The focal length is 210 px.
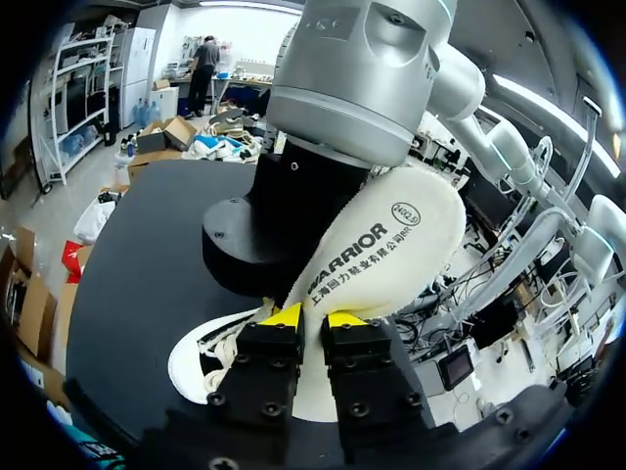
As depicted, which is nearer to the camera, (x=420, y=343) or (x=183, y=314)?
(x=183, y=314)

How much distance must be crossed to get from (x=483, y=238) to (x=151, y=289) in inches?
155.34

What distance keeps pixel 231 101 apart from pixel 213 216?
4241mm

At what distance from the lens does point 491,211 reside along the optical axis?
1106 millimetres

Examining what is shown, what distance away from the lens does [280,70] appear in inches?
3.55

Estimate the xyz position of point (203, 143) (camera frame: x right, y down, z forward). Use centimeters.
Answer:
(-69.7, -54.6, 108.7)

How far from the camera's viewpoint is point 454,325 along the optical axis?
2.862 feet

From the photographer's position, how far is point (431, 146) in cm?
483.8

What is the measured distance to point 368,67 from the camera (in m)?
0.071

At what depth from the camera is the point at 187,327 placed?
10.39 inches

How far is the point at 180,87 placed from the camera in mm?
2680

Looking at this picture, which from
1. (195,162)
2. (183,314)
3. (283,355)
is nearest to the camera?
(283,355)

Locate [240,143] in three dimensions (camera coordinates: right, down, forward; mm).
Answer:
(-459, -533, 1136)

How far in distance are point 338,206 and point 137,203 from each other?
56.6 centimetres

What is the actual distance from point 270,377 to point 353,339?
1.47 inches

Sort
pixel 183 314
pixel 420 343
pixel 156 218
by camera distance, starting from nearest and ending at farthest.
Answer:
pixel 183 314
pixel 156 218
pixel 420 343

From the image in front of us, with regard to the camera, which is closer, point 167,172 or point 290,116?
point 290,116

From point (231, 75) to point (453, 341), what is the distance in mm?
4878

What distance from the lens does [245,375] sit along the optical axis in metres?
0.060

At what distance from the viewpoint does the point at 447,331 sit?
907 mm

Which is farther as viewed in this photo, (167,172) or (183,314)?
(167,172)

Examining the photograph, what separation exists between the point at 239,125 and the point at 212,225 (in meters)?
1.285

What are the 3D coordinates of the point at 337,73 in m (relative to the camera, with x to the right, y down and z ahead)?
(0.011, -0.071, 0.074)
